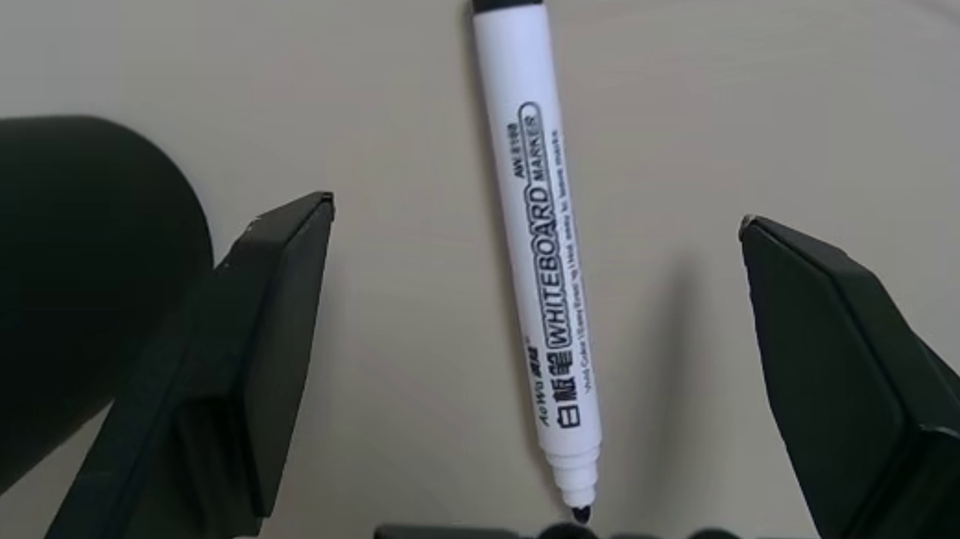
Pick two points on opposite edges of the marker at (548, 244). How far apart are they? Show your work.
Actual span ~ 1.4 cm
Edge pixels: (509, 250), (577, 241)
Span in pixels = sqrt((577 - 509)**2 + (250 - 241)**2) = 69 px
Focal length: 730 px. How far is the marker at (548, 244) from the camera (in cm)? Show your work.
Distance from the camera = focal length * actual span / span in pixels = 730 * 1.4 / 69 = 14.8 cm
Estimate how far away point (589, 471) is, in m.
0.157
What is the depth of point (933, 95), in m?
0.140
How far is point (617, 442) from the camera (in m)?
0.164
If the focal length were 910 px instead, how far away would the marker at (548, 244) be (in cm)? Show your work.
Distance from the camera = focal length * actual span / span in pixels = 910 * 1.4 / 69 = 18.5 cm
